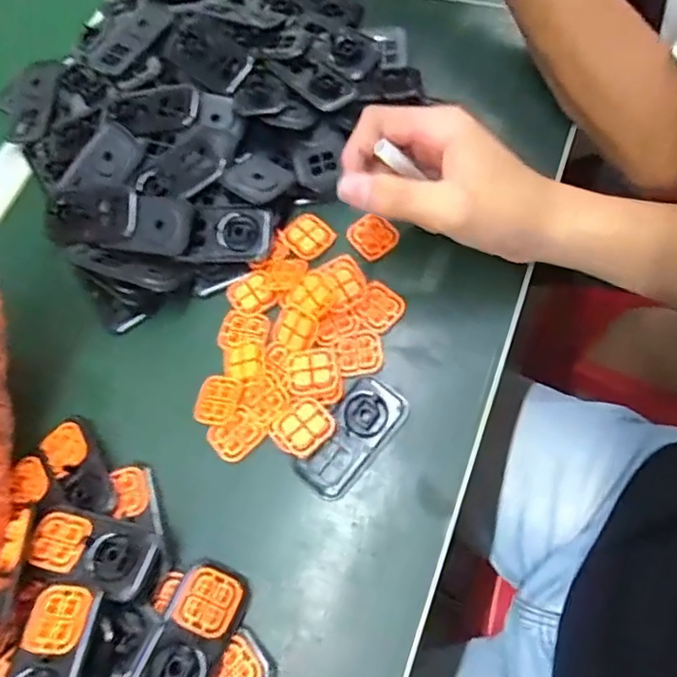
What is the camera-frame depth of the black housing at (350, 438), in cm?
36.1
